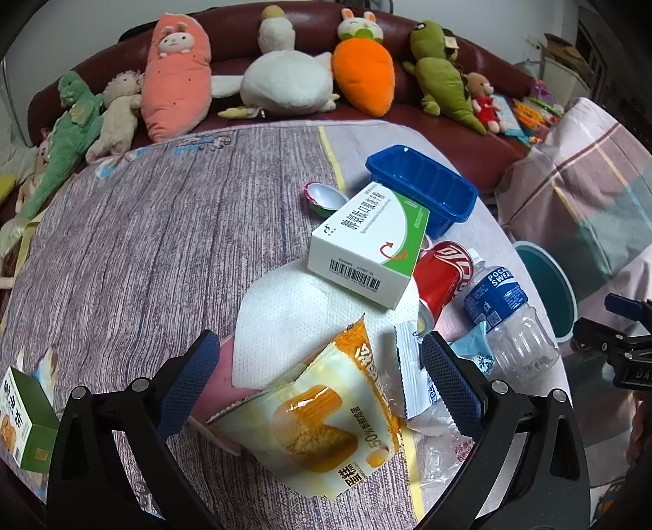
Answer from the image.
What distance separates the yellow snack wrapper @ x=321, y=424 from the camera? 13 cm
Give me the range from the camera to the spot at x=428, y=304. 18 cm
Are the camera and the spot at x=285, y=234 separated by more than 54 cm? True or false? false
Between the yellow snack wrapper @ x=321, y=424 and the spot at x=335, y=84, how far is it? 98 cm
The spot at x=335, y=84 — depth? 75 cm
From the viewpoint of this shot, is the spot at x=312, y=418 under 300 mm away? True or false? true
